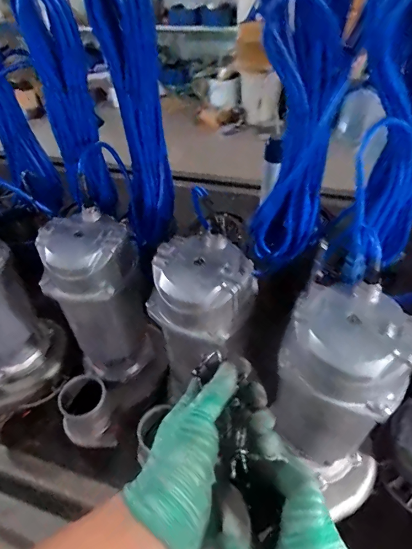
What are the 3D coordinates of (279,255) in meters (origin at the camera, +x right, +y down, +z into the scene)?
(0.106, -0.027, 0.540)

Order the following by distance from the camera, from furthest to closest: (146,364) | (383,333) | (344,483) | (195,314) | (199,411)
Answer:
(146,364), (344,483), (195,314), (383,333), (199,411)

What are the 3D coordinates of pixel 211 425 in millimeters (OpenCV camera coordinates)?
(4, 123, 304)

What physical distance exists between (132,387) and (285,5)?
1.975 feet

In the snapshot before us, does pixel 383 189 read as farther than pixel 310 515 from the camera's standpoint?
Yes

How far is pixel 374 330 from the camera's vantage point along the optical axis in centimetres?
37.5

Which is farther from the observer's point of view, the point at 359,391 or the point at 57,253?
the point at 57,253

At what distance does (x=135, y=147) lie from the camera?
20.24 inches

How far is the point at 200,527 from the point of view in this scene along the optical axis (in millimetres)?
279

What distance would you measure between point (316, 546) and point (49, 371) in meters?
0.589

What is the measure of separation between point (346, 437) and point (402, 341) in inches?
7.21

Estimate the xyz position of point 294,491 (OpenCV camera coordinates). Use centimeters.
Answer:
(6.1, 15.1, 26.4)

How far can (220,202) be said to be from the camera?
123.2 centimetres

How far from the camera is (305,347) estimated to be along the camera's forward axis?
389 millimetres

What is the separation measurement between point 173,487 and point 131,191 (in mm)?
427

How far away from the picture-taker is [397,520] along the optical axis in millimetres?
593

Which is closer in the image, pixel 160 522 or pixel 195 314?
pixel 160 522

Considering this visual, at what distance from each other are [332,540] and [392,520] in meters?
0.449

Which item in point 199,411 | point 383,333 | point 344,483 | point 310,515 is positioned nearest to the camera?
point 310,515

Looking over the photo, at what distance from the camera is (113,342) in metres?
0.603

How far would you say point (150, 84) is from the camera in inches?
18.09

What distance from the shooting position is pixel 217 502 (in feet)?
0.966

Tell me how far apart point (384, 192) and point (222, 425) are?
32.6cm
